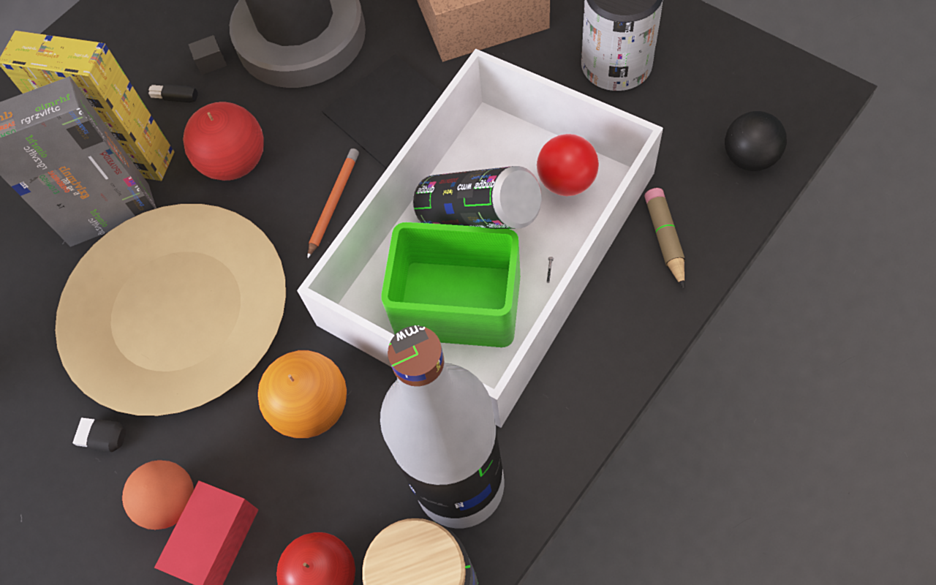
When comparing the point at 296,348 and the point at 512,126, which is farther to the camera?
the point at 512,126

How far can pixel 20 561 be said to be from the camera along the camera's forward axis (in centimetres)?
76.8

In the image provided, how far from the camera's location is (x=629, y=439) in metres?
1.411

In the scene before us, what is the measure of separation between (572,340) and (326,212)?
0.273 metres

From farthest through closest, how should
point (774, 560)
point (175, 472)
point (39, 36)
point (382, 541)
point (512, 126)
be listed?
point (774, 560)
point (512, 126)
point (39, 36)
point (175, 472)
point (382, 541)

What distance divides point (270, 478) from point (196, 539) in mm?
84

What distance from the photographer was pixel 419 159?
2.834ft

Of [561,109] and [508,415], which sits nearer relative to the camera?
[508,415]

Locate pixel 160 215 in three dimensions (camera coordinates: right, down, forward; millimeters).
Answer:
(-305, -76, 892)

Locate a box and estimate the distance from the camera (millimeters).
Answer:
[97,86], 795 millimeters

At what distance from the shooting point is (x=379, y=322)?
83.8 centimetres

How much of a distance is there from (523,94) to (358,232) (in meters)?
0.220

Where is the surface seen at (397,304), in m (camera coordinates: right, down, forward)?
(-0.060, 0.010, 0.766)

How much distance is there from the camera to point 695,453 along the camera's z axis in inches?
54.86

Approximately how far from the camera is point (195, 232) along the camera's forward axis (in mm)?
887

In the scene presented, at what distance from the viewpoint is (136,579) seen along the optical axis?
75.4 centimetres

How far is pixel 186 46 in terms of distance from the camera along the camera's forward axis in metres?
1.008

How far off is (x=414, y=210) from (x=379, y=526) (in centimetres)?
29.1

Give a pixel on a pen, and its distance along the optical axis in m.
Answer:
(333,200), 0.893 m
